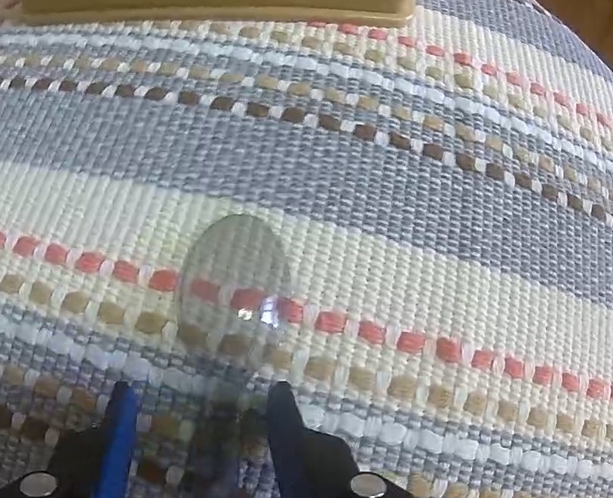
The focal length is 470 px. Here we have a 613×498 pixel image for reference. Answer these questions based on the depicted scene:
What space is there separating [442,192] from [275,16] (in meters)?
0.10

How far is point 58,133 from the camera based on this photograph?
15.0cm

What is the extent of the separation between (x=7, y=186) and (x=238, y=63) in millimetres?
99

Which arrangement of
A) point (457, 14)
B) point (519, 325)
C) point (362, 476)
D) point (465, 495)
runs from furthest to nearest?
point (457, 14)
point (519, 325)
point (465, 495)
point (362, 476)

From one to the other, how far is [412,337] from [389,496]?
0.212 ft

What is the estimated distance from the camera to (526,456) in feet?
0.42

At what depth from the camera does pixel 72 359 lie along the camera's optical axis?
4.82 inches

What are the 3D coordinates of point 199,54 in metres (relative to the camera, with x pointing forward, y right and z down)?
(0.169, -0.039, -0.077)

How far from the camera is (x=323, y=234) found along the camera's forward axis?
0.478 feet

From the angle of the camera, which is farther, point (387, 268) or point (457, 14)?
point (457, 14)

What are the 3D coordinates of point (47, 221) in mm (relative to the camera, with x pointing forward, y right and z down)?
(137, -85, -11)

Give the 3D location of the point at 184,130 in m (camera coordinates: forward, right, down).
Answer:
(0.155, -0.041, -0.042)

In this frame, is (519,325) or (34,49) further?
(34,49)

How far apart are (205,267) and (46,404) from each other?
2.54 inches

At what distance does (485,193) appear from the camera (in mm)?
159

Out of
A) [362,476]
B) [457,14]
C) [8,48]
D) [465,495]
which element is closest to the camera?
[362,476]

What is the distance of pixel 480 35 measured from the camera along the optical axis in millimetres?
192

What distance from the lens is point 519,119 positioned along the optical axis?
0.573ft

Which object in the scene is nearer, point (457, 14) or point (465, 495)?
point (465, 495)

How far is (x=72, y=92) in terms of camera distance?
0.515ft

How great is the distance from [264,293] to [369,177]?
0.05 metres

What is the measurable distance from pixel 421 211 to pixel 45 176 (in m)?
0.13

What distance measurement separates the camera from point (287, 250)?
14.2 centimetres
